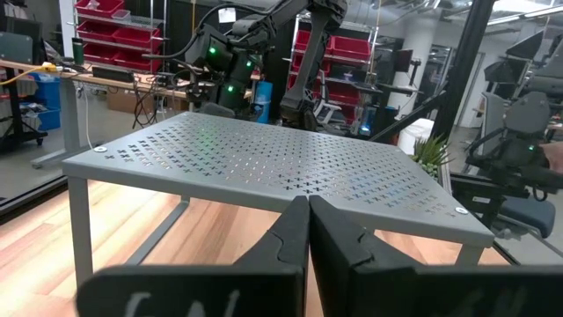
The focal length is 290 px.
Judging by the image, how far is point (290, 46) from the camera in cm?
427.8

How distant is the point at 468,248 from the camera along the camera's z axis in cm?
21.0

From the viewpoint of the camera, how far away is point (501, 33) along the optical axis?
13.371 ft

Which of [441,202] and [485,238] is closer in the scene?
[485,238]

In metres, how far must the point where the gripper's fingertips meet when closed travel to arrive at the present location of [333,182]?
0.144

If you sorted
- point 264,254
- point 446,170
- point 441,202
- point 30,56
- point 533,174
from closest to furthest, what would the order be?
point 264,254 → point 441,202 → point 446,170 → point 533,174 → point 30,56

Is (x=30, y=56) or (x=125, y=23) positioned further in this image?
(x=125, y=23)

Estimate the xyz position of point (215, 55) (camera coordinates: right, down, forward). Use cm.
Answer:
(-12.5, -19.5, 52.0)

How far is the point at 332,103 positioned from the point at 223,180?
3.844 meters

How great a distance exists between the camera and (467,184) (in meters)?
0.764

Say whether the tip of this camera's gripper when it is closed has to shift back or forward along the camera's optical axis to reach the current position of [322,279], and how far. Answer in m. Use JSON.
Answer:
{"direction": "back", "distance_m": 0.024}

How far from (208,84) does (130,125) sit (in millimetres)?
3416

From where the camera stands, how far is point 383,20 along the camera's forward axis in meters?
4.036

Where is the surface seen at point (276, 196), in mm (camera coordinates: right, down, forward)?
(-5, 26, 209)

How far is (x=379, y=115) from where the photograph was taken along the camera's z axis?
353.6 cm

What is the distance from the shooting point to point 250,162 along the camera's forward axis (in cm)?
26.4

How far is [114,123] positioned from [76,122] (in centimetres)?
80.3

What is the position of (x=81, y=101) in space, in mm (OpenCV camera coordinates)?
(-2363, -696, 3289)

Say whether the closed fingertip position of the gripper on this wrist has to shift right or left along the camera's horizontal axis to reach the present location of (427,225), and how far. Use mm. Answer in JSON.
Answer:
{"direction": "right", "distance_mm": 94}

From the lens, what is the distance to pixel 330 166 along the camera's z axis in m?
0.286

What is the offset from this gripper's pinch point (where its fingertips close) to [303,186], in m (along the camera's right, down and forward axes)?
(0.006, 0.001, 0.123)

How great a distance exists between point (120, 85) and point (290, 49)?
9.411ft

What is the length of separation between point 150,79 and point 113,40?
312.2 cm

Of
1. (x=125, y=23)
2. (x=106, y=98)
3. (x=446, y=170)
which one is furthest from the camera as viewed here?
(x=125, y=23)

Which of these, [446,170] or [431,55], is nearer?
[446,170]

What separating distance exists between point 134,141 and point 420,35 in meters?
4.585

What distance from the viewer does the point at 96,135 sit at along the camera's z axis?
3.043 metres
